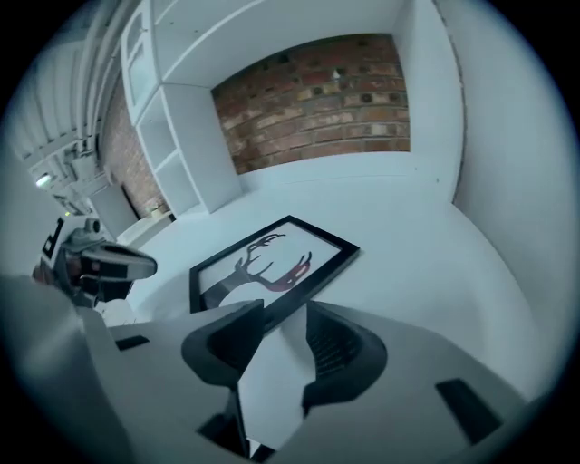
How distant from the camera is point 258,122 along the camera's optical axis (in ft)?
1.620

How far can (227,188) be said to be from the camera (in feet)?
1.755

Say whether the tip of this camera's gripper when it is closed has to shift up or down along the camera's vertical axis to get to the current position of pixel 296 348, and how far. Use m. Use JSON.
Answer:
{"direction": "down", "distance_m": 0.048}

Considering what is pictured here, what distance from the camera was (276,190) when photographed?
0.483 m

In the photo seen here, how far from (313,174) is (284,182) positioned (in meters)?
0.125

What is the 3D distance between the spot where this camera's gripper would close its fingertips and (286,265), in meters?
0.053

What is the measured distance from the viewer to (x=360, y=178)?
40.1 centimetres

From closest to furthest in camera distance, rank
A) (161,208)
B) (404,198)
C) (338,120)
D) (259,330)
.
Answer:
(259,330), (404,198), (338,120), (161,208)

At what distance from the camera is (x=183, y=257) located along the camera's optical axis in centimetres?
26.9

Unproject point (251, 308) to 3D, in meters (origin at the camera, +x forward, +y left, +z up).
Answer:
(0.085, 0.024, -0.051)

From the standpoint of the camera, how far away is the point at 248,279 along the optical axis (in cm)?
15.1

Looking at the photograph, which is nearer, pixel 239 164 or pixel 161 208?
pixel 239 164

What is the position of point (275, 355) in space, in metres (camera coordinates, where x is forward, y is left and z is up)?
(0.099, 0.010, -0.109)

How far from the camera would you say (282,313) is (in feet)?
0.424

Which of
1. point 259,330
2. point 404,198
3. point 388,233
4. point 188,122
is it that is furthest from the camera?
point 188,122

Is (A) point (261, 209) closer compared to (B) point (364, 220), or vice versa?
(B) point (364, 220)

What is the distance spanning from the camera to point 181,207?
581mm

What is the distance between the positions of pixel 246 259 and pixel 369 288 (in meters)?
0.154

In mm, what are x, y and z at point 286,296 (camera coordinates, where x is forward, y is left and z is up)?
(131, -1, -63)

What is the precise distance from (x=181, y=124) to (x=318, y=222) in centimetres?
53.3

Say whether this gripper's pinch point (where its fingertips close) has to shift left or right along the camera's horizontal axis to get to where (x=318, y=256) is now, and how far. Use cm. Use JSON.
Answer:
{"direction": "right", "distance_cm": 4.8}

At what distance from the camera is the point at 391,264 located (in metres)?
0.141

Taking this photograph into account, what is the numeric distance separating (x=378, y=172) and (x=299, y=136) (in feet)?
1.106

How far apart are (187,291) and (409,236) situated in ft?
1.167

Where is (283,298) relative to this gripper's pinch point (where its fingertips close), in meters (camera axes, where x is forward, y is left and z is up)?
(0.025, -0.004, -0.012)

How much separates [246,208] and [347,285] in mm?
357

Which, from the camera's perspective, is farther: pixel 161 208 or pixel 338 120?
pixel 161 208
